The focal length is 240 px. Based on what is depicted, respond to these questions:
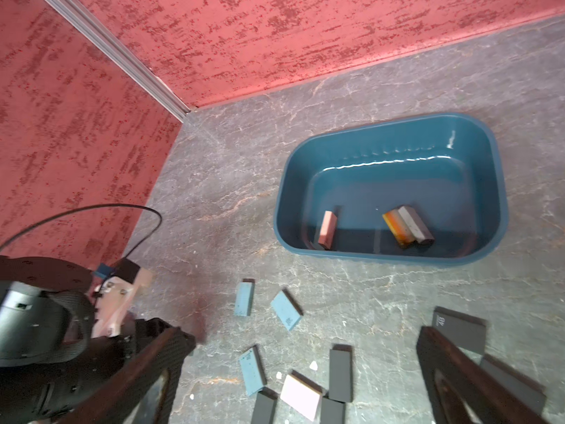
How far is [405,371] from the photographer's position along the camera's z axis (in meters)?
0.240

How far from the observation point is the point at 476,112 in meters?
0.303

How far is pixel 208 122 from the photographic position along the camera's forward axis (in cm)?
63.9

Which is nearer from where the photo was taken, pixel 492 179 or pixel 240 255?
pixel 492 179

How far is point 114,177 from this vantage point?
0.626 meters

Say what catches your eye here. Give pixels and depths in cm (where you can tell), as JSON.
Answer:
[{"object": "dark teal storage box", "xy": [386, 253]}, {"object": "pink eraser", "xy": [327, 227], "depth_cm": 31.7}]

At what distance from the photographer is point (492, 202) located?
213 mm

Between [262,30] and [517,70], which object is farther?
[262,30]

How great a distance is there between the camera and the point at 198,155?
23.39 inches

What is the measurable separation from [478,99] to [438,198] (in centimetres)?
15.3

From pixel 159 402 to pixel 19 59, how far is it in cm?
69.3

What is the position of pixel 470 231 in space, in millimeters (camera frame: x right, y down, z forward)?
(212, 20, 252)

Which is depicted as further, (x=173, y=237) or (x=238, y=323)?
(x=173, y=237)

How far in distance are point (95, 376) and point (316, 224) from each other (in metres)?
0.287

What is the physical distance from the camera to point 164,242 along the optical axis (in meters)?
0.527

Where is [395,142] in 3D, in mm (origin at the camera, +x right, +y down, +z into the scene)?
(156, -89, 314)

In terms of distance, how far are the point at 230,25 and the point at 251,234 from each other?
1.287 ft

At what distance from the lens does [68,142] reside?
550 mm
